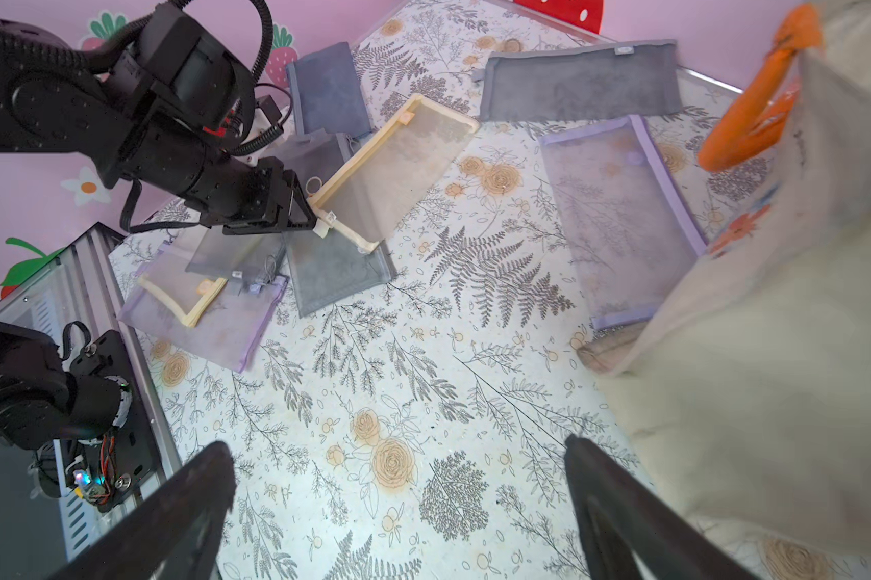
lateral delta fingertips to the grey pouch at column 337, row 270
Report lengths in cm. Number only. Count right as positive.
-7.6
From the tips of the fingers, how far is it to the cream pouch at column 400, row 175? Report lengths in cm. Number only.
39.8
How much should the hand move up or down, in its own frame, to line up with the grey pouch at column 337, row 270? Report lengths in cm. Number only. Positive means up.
-10.2
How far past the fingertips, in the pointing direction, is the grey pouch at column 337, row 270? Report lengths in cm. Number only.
31.1
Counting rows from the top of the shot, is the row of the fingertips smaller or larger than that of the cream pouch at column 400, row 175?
larger
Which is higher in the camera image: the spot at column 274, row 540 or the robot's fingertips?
the robot's fingertips
